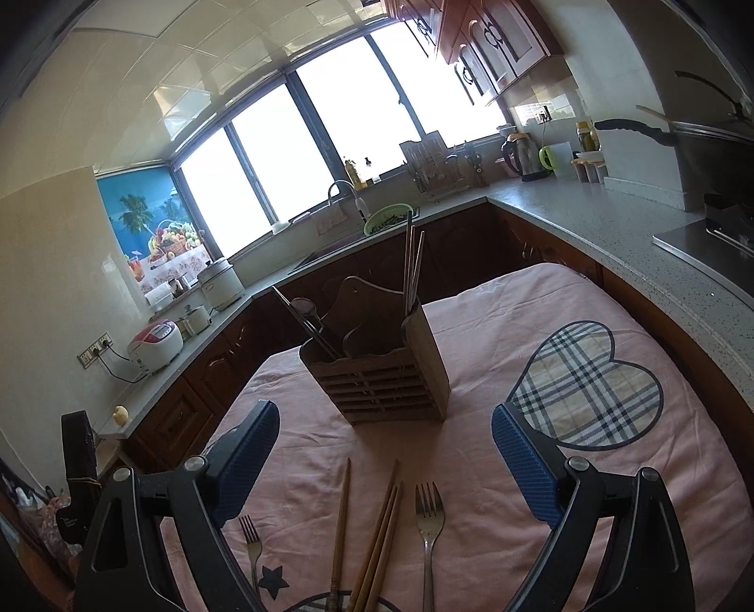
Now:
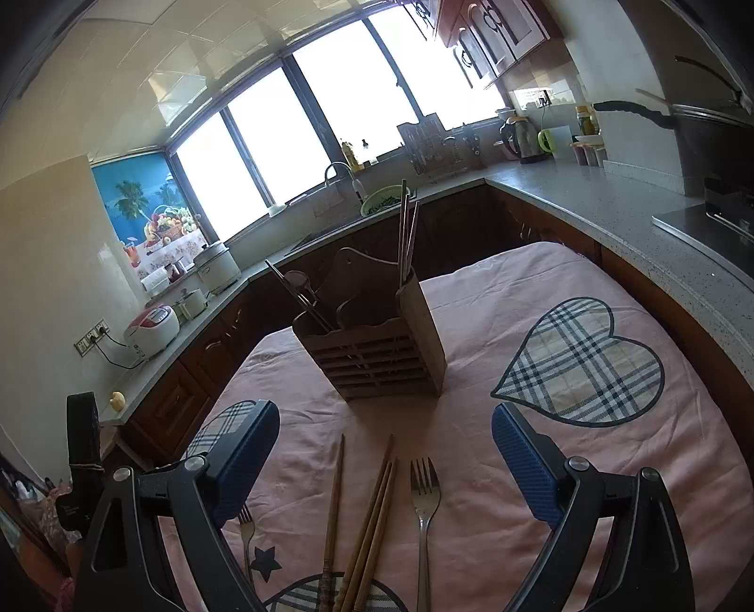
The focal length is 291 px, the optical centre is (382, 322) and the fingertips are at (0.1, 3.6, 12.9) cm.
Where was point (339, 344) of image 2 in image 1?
[345, 371]
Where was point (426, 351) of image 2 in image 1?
[431, 379]
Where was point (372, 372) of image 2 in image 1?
[378, 398]
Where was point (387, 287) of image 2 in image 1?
[393, 317]
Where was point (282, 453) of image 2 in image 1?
[288, 475]
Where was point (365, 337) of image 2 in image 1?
[372, 366]
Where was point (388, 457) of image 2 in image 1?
[394, 481]
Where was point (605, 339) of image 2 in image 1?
[605, 363]
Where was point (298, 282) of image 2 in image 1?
[304, 309]
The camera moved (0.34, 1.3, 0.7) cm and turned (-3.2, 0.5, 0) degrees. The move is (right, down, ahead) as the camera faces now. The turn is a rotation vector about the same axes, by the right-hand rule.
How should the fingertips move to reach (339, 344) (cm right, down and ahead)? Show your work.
Match in image 1: (345, 371)
Lens distortion: too large to triangulate
Depth by eye ≈ 30.6 cm
Right of the camera = (x − centre x) × depth ÷ focal length = (339 − 382) × 30.6 ÷ 291 = -4.5 cm
Down from the camera = (y − centre y) × depth ÷ focal length = (344 − 322) × 30.6 ÷ 291 = 2.3 cm
From the fingertips = (right, down, depth) − fingertips = (-4.5, 2.3, 30.6) − (0.1, 3.6, 12.9) = (-4.6, -1.3, 17.7) cm
Is that point where the fingertips would close? no
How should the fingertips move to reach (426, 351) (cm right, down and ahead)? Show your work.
Match in image 1: (431, 379)
Lens distortion: too large to triangulate
Depth by eye ≈ 29.2 cm
Right of the camera = (x − centre x) × depth ÷ focal length = (426 − 382) × 29.2 ÷ 291 = 4.4 cm
Down from the camera = (y − centre y) × depth ÷ focal length = (351 − 322) × 29.2 ÷ 291 = 2.9 cm
From the fingertips = (right, down, depth) − fingertips = (4.4, 2.9, 29.2) − (0.1, 3.6, 12.9) = (4.3, -0.7, 16.3) cm
Is that point where the fingertips would close? no
